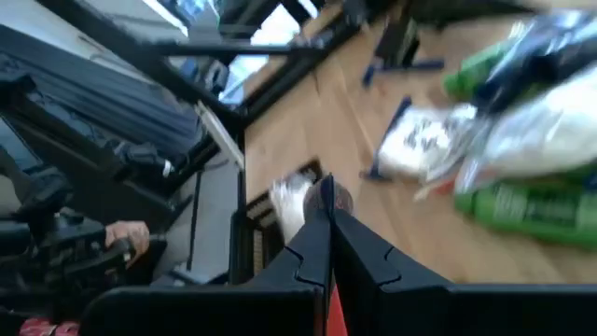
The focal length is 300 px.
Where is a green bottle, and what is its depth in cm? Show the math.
Location: (548, 213)
Opposite edges: (524, 232), (531, 186)
Size in the image = √((531 − 524)² + (232 − 186)²) = 47 px
True size ≈ 3.4 cm
Depth = focal length × true size ÷ size in the image = 300 × 3.4 ÷ 47 = 21.7 cm
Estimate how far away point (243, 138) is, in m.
0.61
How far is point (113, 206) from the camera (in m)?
2.42
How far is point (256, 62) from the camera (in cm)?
67.9
